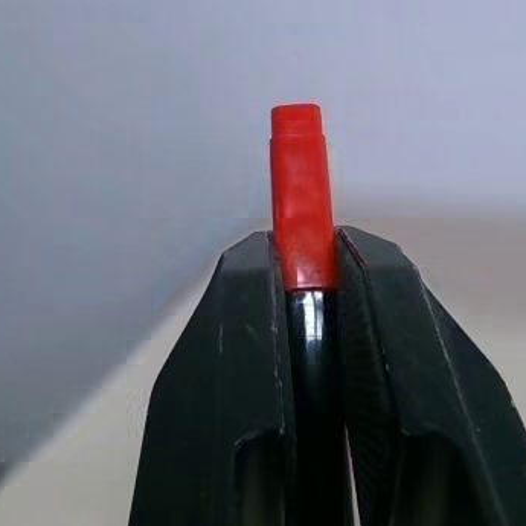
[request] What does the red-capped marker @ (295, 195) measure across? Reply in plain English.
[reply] 1.0 cm or so.
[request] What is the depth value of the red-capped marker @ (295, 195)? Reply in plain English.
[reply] 10.1 cm or so.
